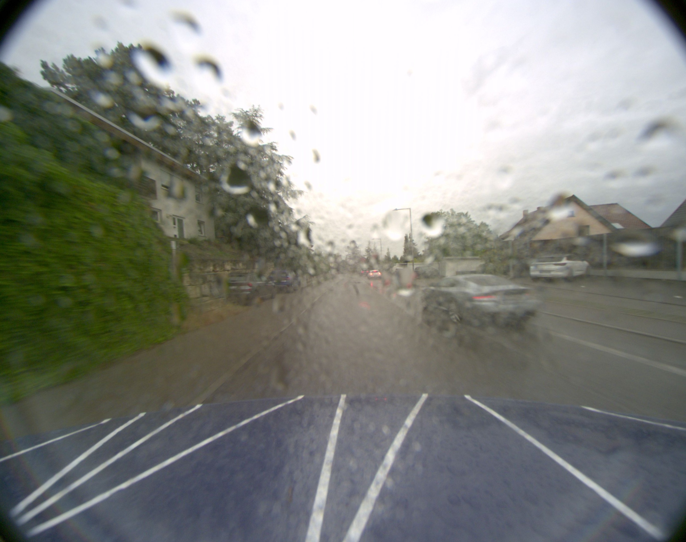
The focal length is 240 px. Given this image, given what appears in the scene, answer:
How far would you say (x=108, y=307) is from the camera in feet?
14.8

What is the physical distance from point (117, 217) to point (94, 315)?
2.62 metres

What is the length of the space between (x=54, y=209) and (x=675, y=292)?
19.3 metres

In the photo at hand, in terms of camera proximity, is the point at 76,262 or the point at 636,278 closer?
the point at 76,262

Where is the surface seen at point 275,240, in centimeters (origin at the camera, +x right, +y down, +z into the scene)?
(-617, -299, 2164)

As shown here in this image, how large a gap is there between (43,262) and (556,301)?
27.6ft

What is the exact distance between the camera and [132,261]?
539cm

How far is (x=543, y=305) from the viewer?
13.9ft

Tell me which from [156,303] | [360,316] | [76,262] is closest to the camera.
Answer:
[76,262]

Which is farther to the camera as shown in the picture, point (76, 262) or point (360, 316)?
point (360, 316)

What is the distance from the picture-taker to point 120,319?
4.64 metres

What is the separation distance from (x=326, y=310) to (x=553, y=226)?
3205cm

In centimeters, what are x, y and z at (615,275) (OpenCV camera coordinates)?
(1636, 10, 1454)

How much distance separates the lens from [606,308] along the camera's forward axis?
7.83 m

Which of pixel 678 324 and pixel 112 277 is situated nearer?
pixel 112 277

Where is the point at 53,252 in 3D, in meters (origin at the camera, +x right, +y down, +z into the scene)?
(-4.73, -0.35, 3.92)

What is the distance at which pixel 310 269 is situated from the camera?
31.8 metres

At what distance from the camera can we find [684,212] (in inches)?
712

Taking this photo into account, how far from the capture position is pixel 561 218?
28.1 metres

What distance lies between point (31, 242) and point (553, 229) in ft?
127

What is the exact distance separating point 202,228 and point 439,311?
20892mm

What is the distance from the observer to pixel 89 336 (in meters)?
4.05

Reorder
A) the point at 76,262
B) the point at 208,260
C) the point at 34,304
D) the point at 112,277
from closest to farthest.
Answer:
1. the point at 34,304
2. the point at 76,262
3. the point at 112,277
4. the point at 208,260
